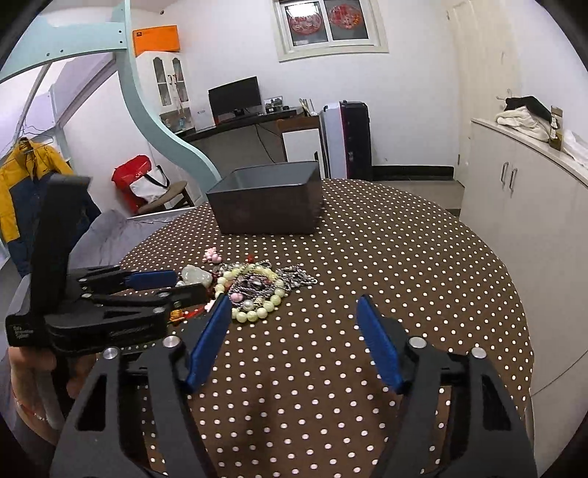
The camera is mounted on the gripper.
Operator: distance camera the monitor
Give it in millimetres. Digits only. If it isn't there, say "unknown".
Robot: 1765
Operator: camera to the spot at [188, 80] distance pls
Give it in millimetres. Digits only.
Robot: 1745
